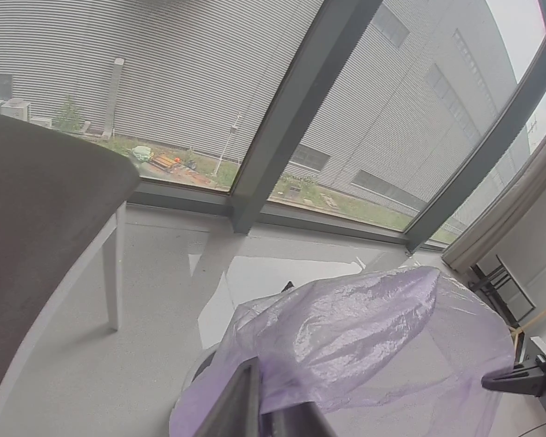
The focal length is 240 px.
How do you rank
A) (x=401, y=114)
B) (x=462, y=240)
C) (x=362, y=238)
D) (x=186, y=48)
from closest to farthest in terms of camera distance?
1. (x=186, y=48)
2. (x=401, y=114)
3. (x=362, y=238)
4. (x=462, y=240)

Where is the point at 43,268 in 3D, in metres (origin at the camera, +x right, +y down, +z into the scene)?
(-0.161, 0.033, 0.124)

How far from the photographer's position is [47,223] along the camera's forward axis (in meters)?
0.143

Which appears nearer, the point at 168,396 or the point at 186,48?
the point at 168,396

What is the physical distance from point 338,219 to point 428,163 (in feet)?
2.009

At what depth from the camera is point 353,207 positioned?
1.257 meters

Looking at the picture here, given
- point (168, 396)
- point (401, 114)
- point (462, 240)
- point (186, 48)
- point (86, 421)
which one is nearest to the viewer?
point (86, 421)

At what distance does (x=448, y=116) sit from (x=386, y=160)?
1.357 feet

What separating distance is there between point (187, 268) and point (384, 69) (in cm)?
97.0

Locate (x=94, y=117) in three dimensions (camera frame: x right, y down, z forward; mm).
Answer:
(-521, -309, 579)

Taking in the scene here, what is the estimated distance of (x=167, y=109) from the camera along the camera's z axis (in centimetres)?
65.9

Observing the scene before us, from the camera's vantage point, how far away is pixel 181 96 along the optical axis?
650 millimetres

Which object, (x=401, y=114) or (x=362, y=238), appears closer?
(x=401, y=114)

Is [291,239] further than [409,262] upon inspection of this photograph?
No

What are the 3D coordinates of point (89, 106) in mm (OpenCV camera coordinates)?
(-521, -336, 551)

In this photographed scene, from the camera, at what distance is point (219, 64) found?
24.61 inches

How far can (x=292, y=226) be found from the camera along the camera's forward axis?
1.115m

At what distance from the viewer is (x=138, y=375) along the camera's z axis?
40.9 centimetres

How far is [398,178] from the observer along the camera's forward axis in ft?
3.995

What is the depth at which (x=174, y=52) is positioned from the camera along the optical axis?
21.94 inches

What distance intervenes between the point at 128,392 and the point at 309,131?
956mm

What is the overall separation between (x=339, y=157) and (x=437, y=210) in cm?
99.0

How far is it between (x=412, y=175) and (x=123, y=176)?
138.2 cm
